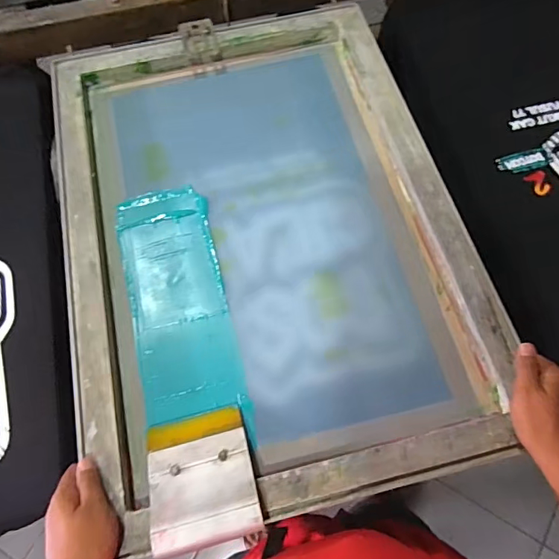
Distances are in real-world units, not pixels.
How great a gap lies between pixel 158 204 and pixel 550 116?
0.569m

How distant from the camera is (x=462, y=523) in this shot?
1199 millimetres

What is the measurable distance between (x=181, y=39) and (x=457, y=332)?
0.572m

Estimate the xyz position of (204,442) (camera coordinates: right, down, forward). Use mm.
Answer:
(-77, 167, 471)

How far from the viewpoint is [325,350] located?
541 mm

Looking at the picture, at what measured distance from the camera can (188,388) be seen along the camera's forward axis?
0.518m

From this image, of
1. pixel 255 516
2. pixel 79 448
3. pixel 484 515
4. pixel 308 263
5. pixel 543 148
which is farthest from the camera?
pixel 484 515

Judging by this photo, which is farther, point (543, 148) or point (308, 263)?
point (543, 148)

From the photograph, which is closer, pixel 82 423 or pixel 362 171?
pixel 82 423

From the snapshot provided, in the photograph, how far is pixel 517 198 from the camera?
24.97 inches

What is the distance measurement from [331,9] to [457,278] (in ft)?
1.606

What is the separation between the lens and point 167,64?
70.2cm

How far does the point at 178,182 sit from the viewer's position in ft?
2.070

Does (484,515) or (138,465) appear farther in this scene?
(484,515)

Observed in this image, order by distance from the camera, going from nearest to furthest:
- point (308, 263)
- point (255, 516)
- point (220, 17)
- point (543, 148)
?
point (255, 516) < point (308, 263) < point (543, 148) < point (220, 17)

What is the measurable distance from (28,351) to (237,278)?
0.266 m

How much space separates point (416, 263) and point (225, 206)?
0.257 meters

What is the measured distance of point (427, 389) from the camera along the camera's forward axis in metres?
0.504

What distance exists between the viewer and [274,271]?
1.947 ft

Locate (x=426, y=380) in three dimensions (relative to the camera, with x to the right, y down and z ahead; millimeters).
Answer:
(160, 111, 509)

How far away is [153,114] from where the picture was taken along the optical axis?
66.6 centimetres

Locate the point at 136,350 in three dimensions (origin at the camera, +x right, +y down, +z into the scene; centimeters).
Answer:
(-16.6, 8.2, 53.5)

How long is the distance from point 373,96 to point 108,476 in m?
0.590
